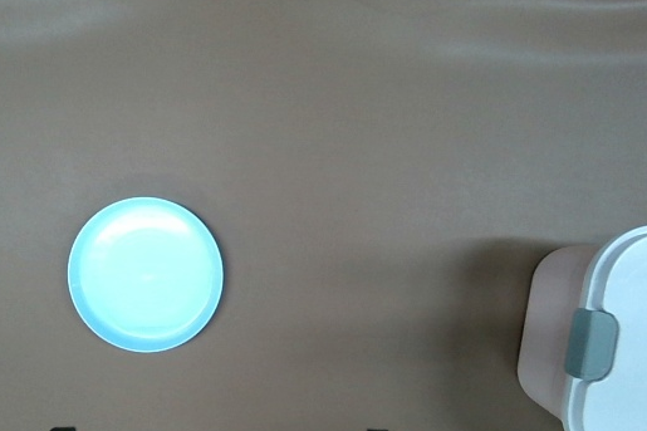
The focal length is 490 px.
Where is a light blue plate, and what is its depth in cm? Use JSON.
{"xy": [145, 261], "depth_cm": 59.2}
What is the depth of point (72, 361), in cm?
60.5
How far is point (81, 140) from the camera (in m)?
0.586
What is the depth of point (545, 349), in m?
0.526
